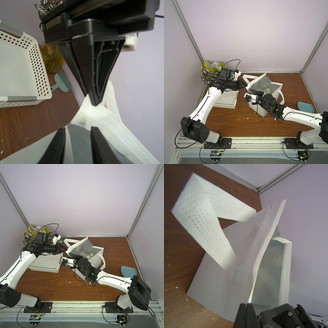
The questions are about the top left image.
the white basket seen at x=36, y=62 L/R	left
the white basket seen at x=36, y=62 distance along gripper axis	38 centimetres
